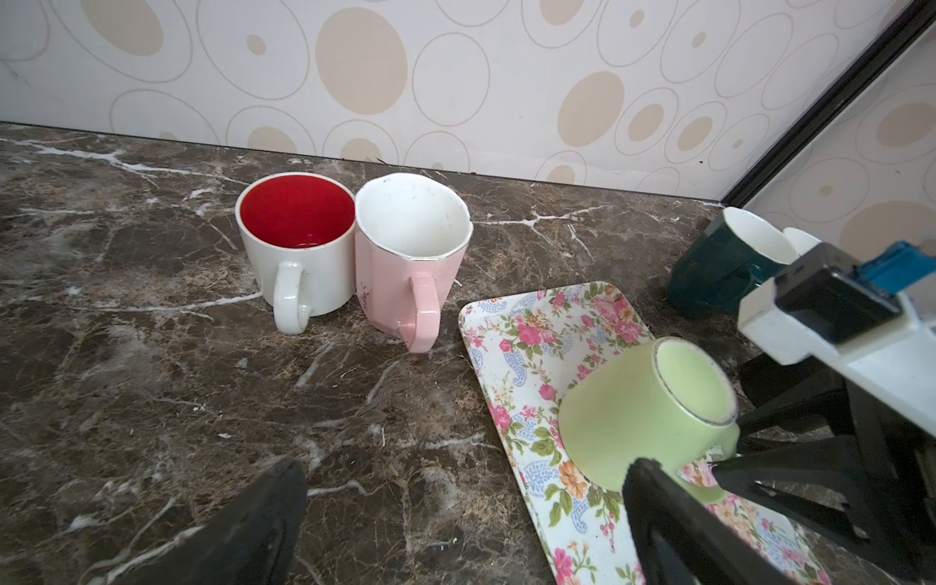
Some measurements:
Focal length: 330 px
Determine whether the pink mug near (x=411, y=214) is down or up from the flowered tray near (x=537, y=338) in the image.
(A) down
(B) up
(B)
To get to the red-lined mug near (x=294, y=210), must the flowered tray near (x=537, y=338) move right or left in the picture?
(A) left
(B) right
(A)
As the camera sees it, how much left or right, up or down, and forward or back does the dark green mug near (x=742, y=250) need to travel to get to the flowered tray near (x=537, y=338)?
(A) 20.9 centimetres right, then 8.3 centimetres up, then 0.1 centimetres back
(B) 20.9 centimetres left, then 8.3 centimetres down, then 0.1 centimetres back
(C) 20.9 centimetres right, then 8.3 centimetres down, then 0.1 centimetres back
(D) 20.9 centimetres left, then 8.3 centimetres up, then 0.1 centimetres back
(B)
To bring the pink mug near (x=411, y=214) to the dark green mug near (x=742, y=250), is the motion to the right or to the left in the image?
(A) right
(B) left
(A)
